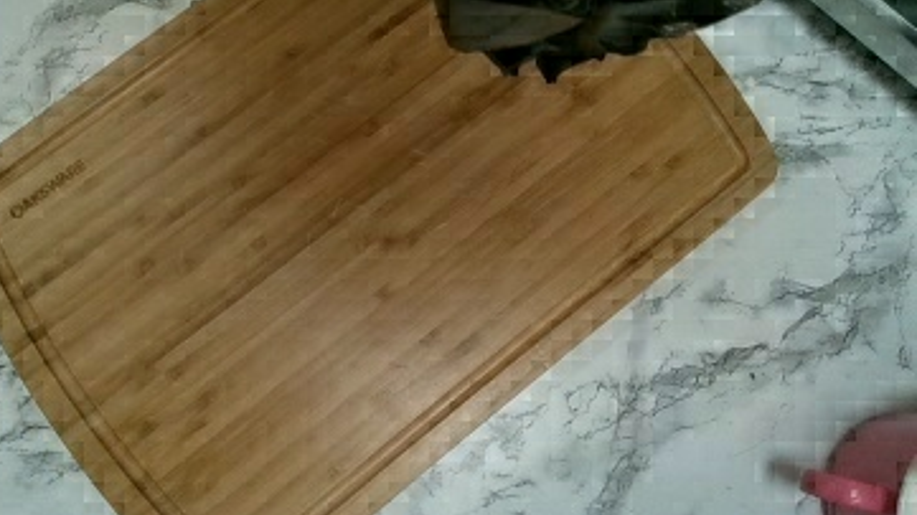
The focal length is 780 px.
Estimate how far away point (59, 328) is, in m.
0.441
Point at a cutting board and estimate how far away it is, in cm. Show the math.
Position in the image: (349, 267)
Opposite edges: (203, 0), (504, 405)
Size in pixels = √((504 − 203)² + (405 − 0)²) = 505 px
Actual size ≈ 29.6 cm
Distance = focal length × actual size / size in pixels = 780 × 29.6 / 505 = 45.7 cm
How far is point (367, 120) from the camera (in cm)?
45.7
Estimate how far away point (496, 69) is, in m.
0.461
